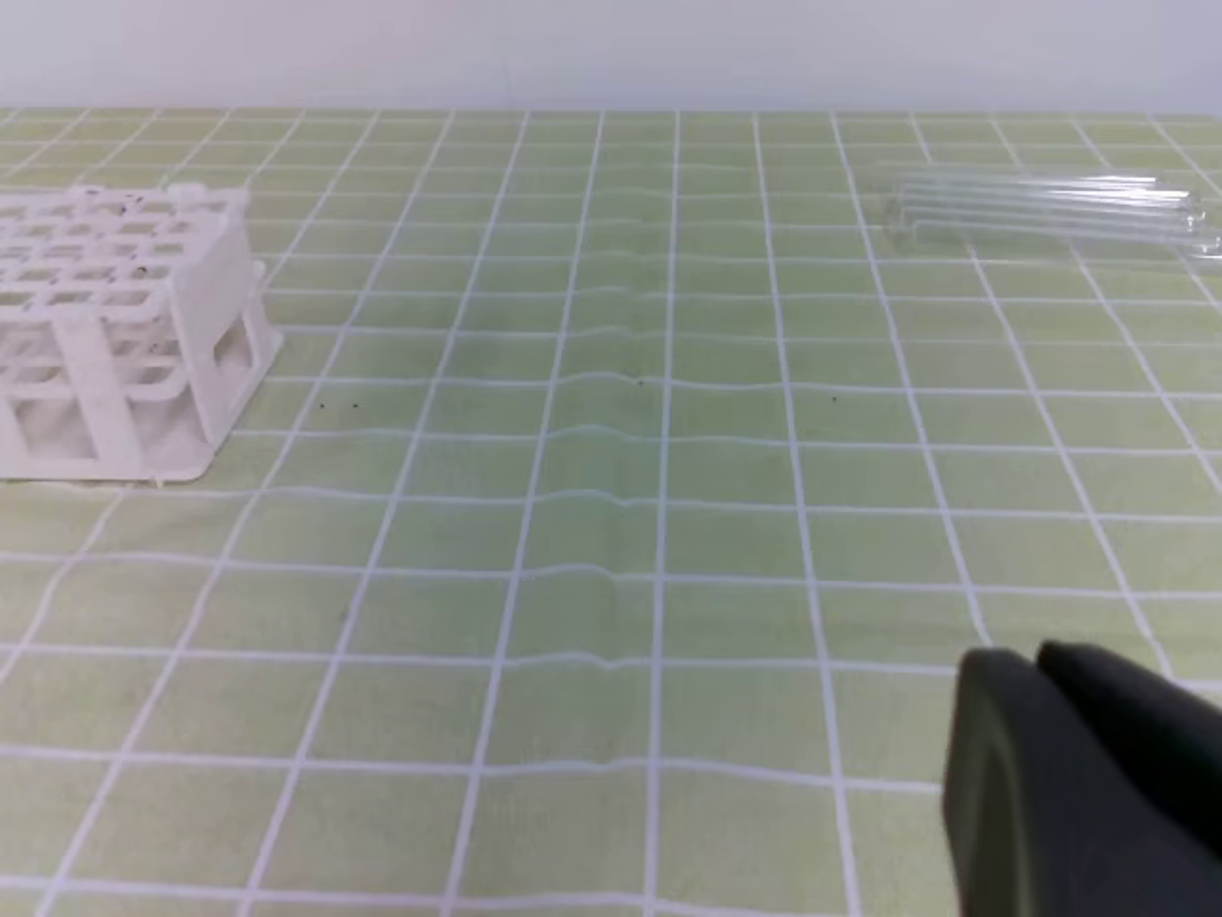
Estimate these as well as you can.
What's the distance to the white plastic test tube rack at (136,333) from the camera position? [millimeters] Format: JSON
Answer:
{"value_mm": 383}
